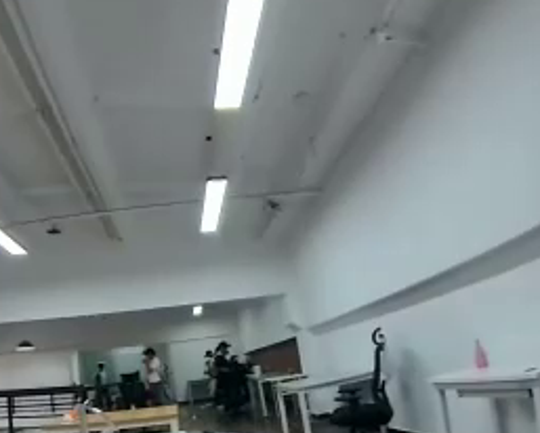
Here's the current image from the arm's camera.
Prompt: Which is the more faraway one, the spot at (469,38) or the spot at (238,211)?
Response: The spot at (238,211)

Prompt: Verify: the spot at (312,95) has smaller depth from the camera than the spot at (82,219).
Response: Yep

Prompt: Can you measure the spot at (238,211) to the spot at (194,244) (m)? Roughly is fine.
Response: 1.0 meters

Prompt: What's the length of the vector from the spot at (312,95) to the spot at (82,219) (m)? Roughly is fine.
Response: 3.5 meters

Prompt: What's the depth to the spot at (475,238) (m)? Roughly is fine.
Response: 2.0 meters

Prompt: What is the distance between the camera and the spot at (324,74) (m)? Roughly is fine.
Response: 2.8 meters

Prompt: Is the spot at (194,244) more distant from the camera than 3 meters?
Response: Yep

